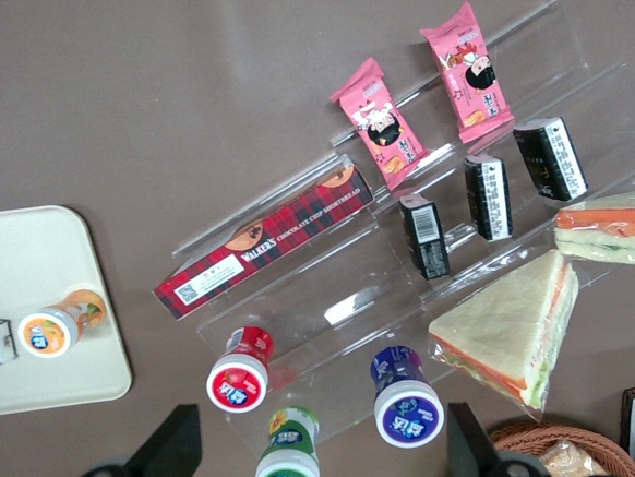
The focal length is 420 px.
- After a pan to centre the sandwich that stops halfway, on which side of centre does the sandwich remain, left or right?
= right
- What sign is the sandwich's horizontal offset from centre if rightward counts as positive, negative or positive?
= positive
